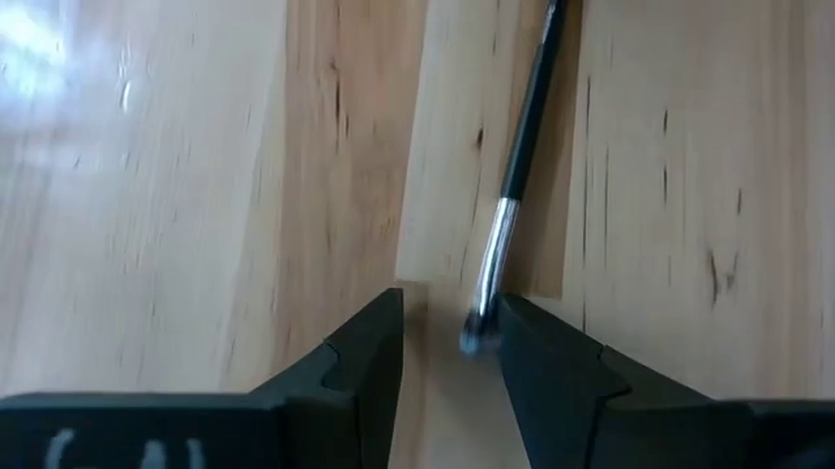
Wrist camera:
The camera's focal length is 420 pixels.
**Question:** Range to the silver ferrule at pixel x=488, y=284?
**Answer:** 4.2 in.

**Question:** In the tool frame, what's the up-or-down component of the offset to the silver ferrule at pixel x=488, y=284 from the tool axis?
**Answer:** Up by 0.3 in.

